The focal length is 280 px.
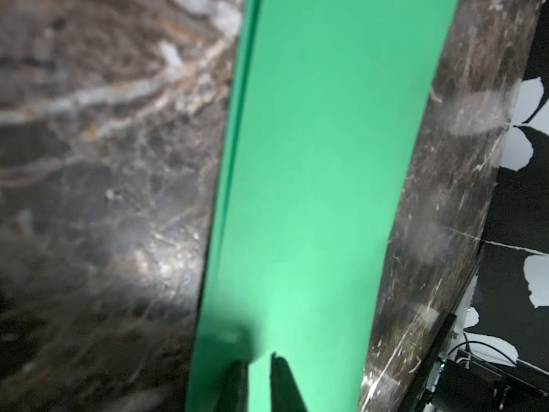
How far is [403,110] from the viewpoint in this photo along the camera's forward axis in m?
0.130

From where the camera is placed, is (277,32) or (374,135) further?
(374,135)

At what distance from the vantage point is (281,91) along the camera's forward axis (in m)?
0.075

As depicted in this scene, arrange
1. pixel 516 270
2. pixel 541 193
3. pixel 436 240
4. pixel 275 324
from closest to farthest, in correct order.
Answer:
1. pixel 275 324
2. pixel 436 240
3. pixel 541 193
4. pixel 516 270

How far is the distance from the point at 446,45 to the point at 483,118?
0.642ft

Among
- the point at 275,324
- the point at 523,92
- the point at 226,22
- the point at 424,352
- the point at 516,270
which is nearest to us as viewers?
the point at 226,22

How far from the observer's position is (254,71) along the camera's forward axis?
6.9 cm

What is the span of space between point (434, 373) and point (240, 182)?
426 mm

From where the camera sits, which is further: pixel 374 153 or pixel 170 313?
pixel 374 153

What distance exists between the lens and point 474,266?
1.868 ft

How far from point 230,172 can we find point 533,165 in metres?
0.642

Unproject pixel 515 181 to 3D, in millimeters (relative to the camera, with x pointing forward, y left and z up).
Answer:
(544, -433, 40)

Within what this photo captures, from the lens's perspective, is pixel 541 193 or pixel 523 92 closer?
pixel 523 92

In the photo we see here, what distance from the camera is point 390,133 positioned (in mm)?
126

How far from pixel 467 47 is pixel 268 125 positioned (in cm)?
18.1

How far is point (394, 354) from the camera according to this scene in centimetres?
25.5

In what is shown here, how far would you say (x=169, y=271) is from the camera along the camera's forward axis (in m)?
0.065

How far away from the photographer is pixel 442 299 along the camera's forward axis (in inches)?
15.29

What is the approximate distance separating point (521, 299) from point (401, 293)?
1.849 ft

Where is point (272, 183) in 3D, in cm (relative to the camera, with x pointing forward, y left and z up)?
(8.2, 0.1, 0.6)

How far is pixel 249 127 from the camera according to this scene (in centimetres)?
7.2

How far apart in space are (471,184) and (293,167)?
13.34 inches

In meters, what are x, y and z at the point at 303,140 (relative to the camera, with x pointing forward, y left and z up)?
(0.085, -0.008, 0.018)
